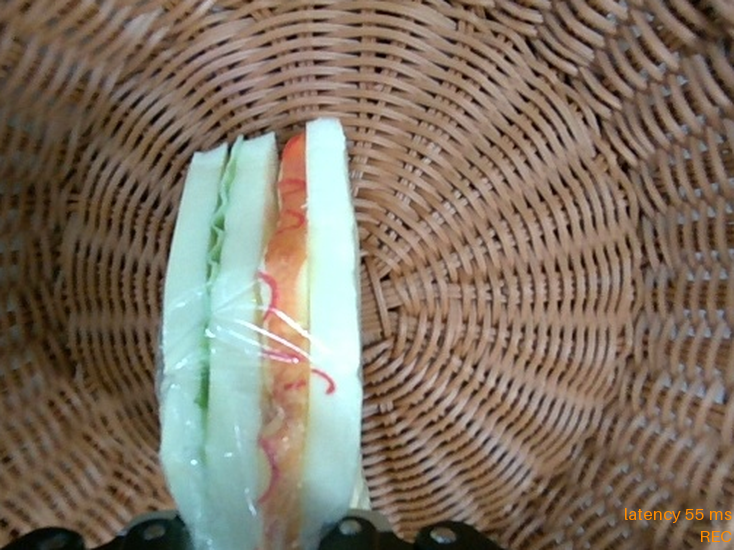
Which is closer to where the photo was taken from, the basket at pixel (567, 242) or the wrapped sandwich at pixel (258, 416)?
Going with the wrapped sandwich.
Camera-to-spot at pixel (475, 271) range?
It's 20.2 cm away.
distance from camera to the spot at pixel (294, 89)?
I'd estimate 19.6 cm.
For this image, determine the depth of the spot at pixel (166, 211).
I'd estimate 20.4 cm.
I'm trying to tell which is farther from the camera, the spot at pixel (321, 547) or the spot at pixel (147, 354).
My answer is the spot at pixel (147, 354).
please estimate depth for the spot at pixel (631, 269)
Its depth is about 20.7 cm.
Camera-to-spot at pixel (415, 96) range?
About 19.6 cm.
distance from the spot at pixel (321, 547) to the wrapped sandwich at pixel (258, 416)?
Estimated: 3.1 cm.
